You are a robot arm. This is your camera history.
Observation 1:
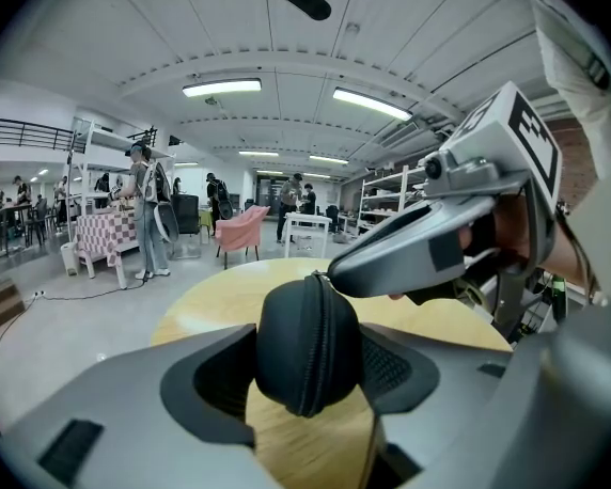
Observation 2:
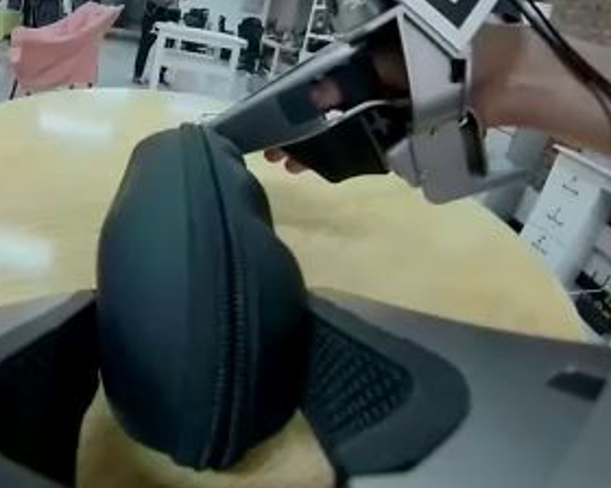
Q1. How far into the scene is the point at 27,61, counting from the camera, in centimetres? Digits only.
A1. 126

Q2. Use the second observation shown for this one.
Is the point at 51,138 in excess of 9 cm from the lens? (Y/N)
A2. Y

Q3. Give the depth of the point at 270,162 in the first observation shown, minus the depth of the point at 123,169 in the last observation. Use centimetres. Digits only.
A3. 476

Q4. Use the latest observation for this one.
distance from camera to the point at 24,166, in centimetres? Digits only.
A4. 18

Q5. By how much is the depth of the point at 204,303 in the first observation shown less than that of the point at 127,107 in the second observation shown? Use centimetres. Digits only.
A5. 12

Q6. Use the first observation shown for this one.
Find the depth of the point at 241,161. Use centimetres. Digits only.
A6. 491

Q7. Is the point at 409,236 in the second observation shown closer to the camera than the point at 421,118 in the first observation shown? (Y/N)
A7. Y

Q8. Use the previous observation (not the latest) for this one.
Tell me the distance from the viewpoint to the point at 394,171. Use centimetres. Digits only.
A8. 331

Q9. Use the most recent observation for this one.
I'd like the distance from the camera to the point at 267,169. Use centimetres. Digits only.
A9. 33

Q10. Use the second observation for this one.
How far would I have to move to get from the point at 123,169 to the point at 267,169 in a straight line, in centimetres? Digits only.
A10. 14

